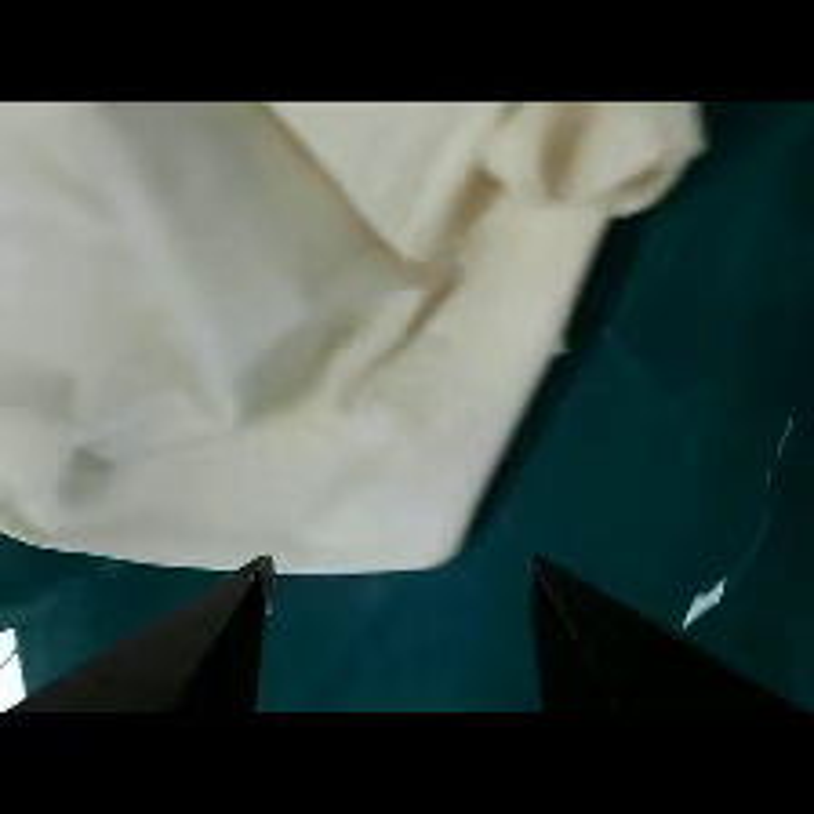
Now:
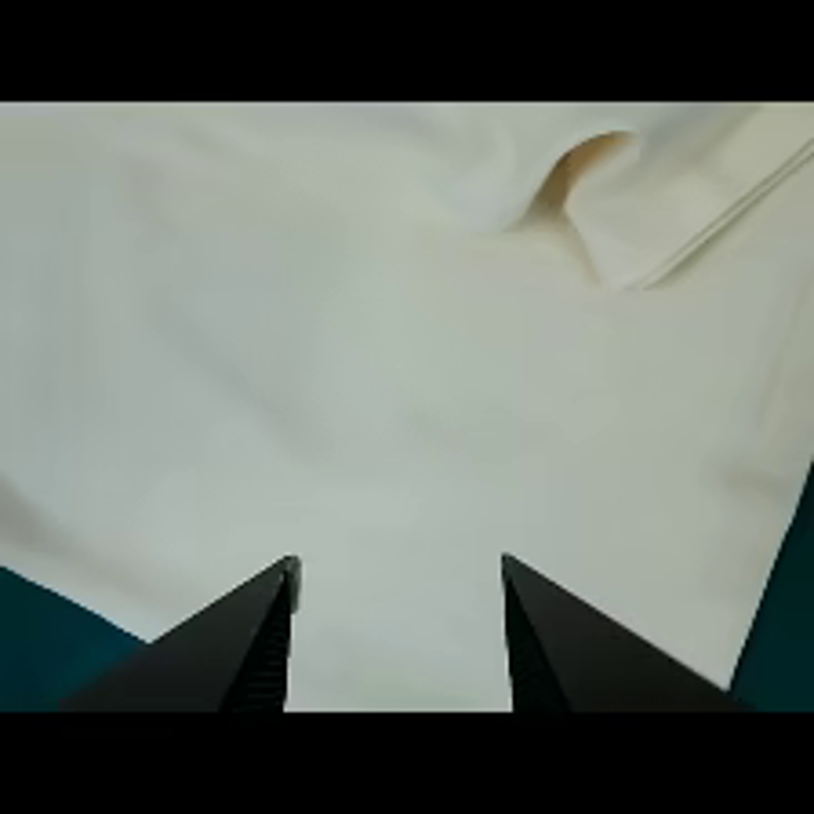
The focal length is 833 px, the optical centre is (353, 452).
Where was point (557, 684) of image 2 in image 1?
on the gripper
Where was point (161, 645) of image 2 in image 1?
on the gripper
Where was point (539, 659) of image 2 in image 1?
on the gripper
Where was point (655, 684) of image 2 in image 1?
on the gripper
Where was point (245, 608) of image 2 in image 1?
on the gripper
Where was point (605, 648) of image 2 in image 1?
on the gripper
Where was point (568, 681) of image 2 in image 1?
on the gripper
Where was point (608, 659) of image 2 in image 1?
on the gripper
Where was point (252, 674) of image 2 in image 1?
on the gripper
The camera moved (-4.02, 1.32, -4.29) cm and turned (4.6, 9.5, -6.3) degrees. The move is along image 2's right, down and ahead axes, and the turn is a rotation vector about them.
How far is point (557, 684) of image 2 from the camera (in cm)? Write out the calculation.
Same point in image 1: it moves with the camera, so can't triangulate
Depth ≈ 12.4 cm
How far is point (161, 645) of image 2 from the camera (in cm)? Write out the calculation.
Same point in image 1: it moves with the camera, so can't triangulate
Depth ≈ 12.6 cm
